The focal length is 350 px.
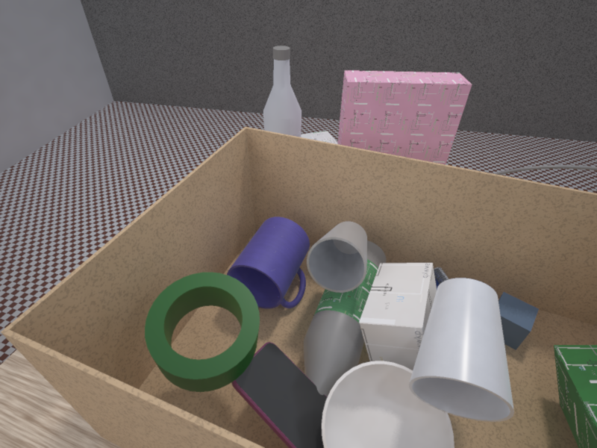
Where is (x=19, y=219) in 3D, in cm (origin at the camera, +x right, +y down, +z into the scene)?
(-158.2, -2.3, 196.9)

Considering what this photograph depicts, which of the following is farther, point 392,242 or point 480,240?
point 392,242

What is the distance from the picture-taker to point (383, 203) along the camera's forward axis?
54.1 centimetres

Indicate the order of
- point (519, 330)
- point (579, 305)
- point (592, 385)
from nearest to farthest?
point (592, 385), point (519, 330), point (579, 305)

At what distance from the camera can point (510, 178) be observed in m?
0.45

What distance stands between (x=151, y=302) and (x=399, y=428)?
0.32m

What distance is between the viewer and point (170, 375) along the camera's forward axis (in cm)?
31.9

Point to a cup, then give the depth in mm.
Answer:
[339, 258], 524 mm

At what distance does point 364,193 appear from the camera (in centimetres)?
54.3

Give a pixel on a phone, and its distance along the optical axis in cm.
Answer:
[283,397], 37.2 cm

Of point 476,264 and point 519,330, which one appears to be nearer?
point 519,330

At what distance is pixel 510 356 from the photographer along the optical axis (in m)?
0.49

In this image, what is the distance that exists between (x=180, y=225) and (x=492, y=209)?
0.42m

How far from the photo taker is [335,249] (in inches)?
21.10

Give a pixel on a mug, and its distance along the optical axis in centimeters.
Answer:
(274, 260), 49.2 centimeters

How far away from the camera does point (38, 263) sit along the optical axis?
171.8cm

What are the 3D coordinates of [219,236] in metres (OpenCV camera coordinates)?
(-0.126, 0.020, 0.557)

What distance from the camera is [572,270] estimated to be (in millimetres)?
493

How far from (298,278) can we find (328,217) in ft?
0.39

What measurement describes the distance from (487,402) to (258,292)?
33.3cm
